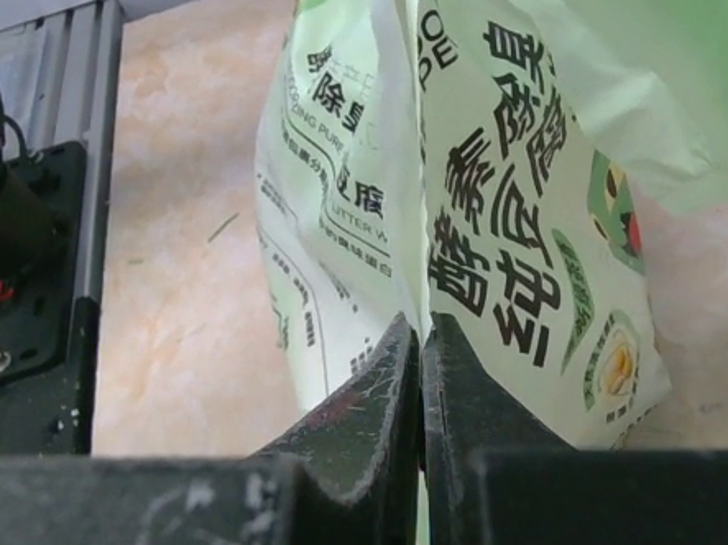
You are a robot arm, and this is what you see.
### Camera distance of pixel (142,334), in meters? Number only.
0.445

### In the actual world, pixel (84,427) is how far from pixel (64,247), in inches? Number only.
5.2

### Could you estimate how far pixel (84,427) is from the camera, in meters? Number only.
0.419

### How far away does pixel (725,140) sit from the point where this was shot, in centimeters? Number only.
18.8

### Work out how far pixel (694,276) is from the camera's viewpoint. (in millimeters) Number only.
360

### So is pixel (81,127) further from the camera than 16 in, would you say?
yep

